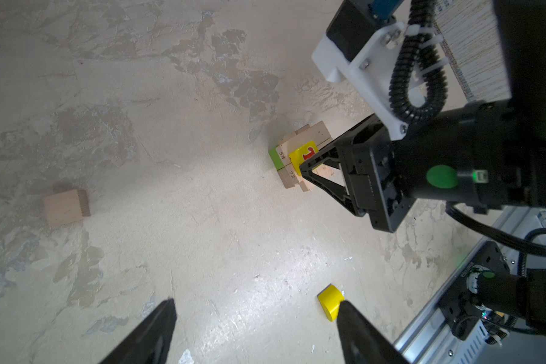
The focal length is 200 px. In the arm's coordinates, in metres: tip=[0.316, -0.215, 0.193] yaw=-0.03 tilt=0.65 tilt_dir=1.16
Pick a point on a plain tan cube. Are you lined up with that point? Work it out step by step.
Plain tan cube: pixel (66, 207)
Spot straight below the gripper: (216, 235)
Error right in the picture ≈ -0.155 m
Error up in the picture ≈ 0.035 m
Picture right, in the arm's axes = (cos(yaw), sin(yaw)) = (cos(-0.03), sin(-0.03)) = (1.000, -0.030)
Picture up, in the arm's axes = (-sin(yaw), cos(yaw)) = (0.030, 1.000)
Move = error right × picture right + error up × picture up = -0.155 × (1.000, -0.030) + 0.035 × (0.030, 1.000) = (-0.154, 0.040) m
Goal = tip + move = (0.316, -0.215) + (-0.154, 0.040) = (0.162, -0.175) m
Distance to move = √((-0.154)² + 0.040²) = 0.159 m
Lined up (within 0.02 m)? 0.159 ≥ 0.02, so no
